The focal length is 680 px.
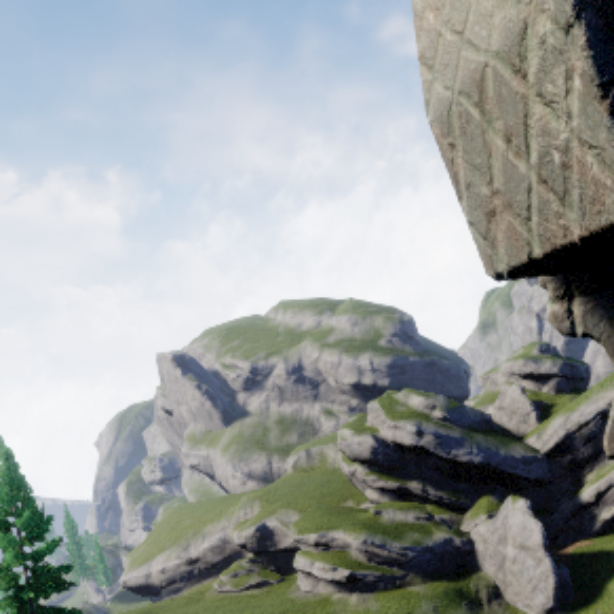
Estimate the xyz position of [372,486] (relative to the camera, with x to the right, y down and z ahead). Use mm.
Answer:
(5969, 16323, 58328)

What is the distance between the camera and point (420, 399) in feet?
194

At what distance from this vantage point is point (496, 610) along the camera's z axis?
154 feet

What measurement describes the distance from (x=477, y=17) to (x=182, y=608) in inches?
2390

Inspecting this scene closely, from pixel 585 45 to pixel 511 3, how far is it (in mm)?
322

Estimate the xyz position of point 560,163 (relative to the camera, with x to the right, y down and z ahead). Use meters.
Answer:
(0.78, -0.41, 2.14)

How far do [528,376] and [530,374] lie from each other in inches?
15.0

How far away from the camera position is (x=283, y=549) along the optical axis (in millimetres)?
60809

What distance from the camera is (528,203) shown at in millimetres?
2344

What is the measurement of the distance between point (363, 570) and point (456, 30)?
52808mm

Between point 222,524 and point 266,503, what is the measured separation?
524cm

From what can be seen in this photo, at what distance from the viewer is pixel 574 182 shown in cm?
210

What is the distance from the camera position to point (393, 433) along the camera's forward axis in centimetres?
5718

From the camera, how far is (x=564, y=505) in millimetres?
54447

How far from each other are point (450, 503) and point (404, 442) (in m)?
6.85

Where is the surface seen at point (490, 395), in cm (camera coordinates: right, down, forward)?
(1948, 964, 6917)

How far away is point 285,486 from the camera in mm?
67412

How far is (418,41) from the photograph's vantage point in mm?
2794
